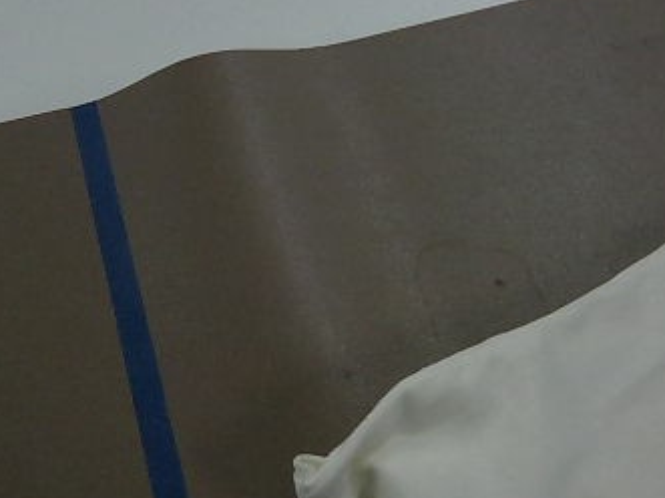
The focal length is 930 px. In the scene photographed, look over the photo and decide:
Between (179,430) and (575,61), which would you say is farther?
(575,61)

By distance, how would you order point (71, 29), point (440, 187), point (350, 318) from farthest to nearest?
point (71, 29) → point (440, 187) → point (350, 318)

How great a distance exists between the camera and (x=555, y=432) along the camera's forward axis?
0.924 ft

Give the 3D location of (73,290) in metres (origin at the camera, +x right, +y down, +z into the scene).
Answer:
(-0.088, 0.014, 0.312)

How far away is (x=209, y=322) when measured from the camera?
30.7 centimetres

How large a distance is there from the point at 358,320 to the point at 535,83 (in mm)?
121

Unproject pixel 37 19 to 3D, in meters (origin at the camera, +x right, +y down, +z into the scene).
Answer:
(-0.164, -0.128, 0.510)

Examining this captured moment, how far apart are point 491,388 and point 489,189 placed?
0.080m

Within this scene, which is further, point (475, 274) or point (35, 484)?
point (475, 274)

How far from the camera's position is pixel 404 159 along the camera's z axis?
0.341 meters

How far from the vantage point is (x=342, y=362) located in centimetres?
30.0

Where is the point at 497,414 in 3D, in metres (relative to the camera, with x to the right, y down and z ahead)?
(0.049, 0.050, 0.283)

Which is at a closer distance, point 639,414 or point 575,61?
point 639,414

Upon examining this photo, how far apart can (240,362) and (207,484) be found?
41mm

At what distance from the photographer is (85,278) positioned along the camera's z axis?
0.315 meters

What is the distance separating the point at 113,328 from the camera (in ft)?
1.002

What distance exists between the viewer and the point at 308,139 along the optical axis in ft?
1.131

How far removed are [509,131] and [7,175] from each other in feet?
0.606

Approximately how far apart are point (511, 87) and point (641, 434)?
141mm

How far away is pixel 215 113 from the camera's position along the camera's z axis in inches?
13.69

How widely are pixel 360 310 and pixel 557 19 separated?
152 millimetres

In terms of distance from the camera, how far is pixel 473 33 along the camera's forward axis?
372mm

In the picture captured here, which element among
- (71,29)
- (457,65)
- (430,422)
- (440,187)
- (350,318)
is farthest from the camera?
(71,29)
